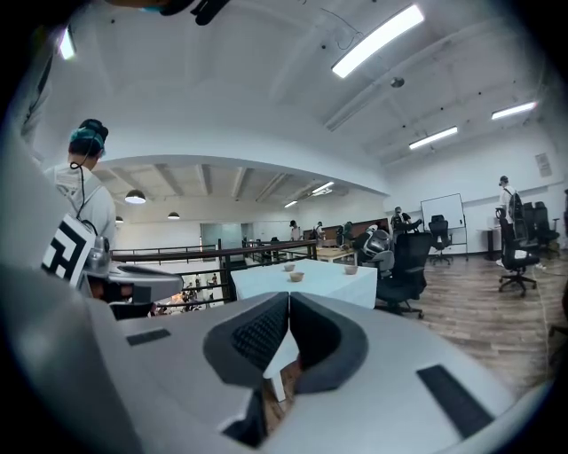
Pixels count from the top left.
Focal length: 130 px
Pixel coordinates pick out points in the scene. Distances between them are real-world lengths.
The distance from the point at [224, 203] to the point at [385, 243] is 6.39 meters.
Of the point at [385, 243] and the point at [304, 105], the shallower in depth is the point at [385, 243].
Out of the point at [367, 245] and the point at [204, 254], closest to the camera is the point at [204, 254].
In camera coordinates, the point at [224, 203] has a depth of 6.02 meters.
